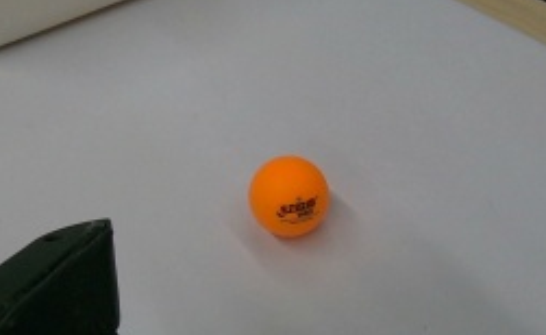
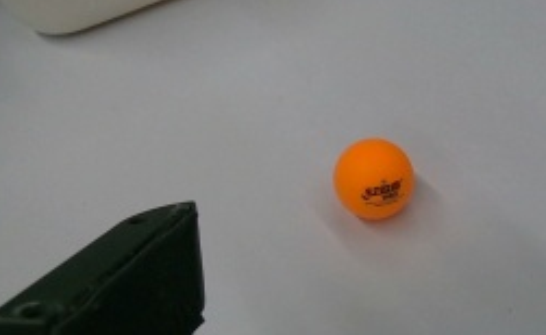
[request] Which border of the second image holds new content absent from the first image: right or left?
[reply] Left
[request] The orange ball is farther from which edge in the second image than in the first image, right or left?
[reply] Left
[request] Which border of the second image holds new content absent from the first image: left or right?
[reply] Left
